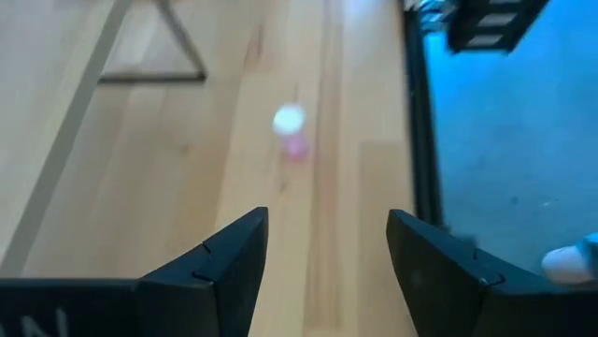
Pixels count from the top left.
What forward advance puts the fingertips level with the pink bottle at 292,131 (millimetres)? 164 millimetres or so.
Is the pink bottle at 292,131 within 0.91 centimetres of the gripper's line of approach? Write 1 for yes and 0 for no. 0
